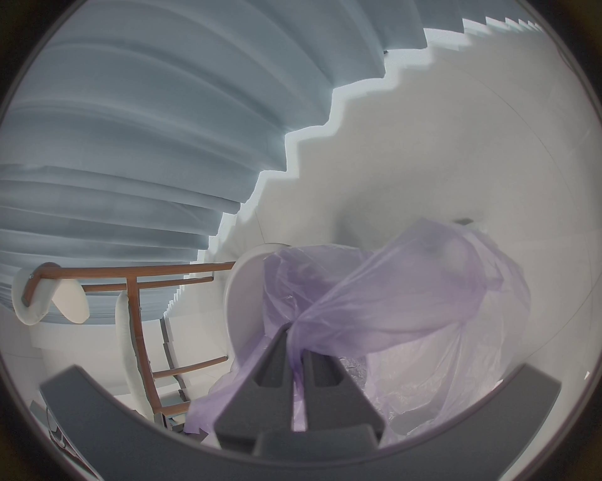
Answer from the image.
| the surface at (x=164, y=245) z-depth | 565 mm |
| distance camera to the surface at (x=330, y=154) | 388 mm |
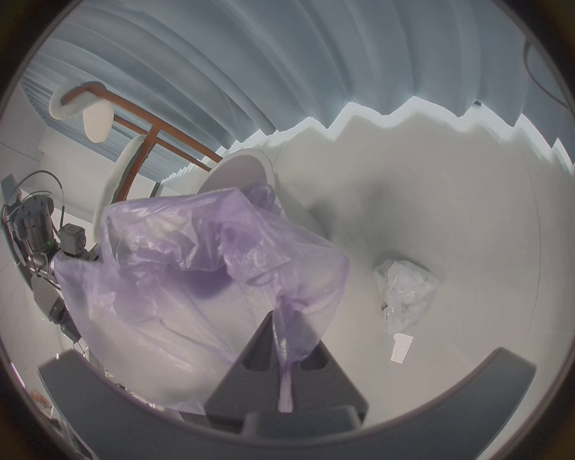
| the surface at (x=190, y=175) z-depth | 1086 mm |
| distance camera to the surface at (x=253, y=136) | 677 mm |
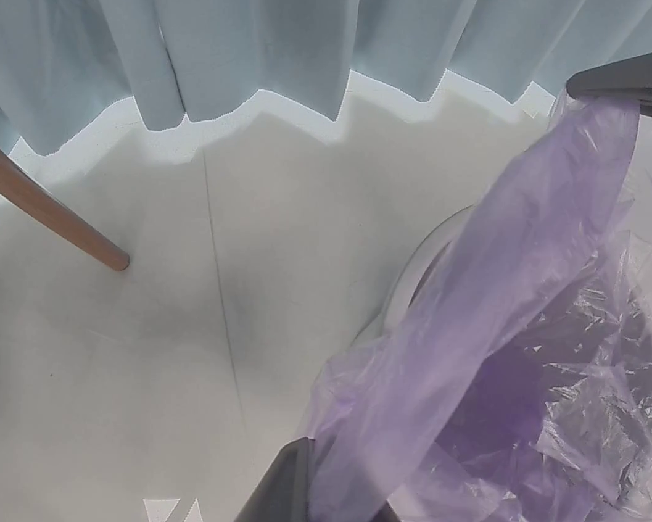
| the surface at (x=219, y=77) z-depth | 392 mm |
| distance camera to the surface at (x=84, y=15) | 282 mm |
